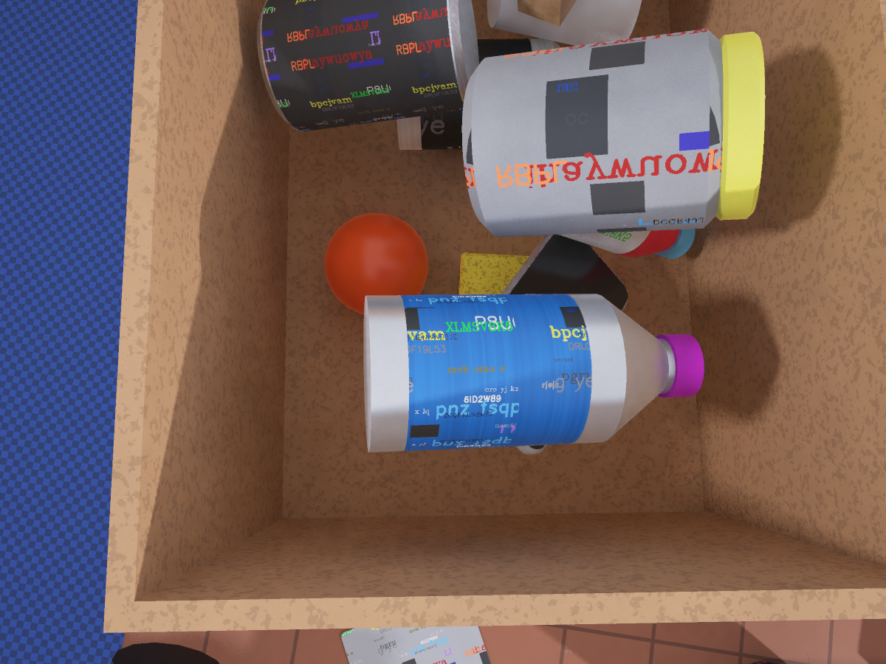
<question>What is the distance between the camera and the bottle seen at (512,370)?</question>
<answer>27.1 cm.</answer>
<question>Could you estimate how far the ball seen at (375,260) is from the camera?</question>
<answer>40.1 cm.</answer>
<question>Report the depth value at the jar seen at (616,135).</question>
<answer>27.0 cm.</answer>
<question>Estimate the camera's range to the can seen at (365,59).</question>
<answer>34.6 cm.</answer>
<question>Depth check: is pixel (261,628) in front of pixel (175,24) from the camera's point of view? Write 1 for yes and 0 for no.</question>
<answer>1</answer>
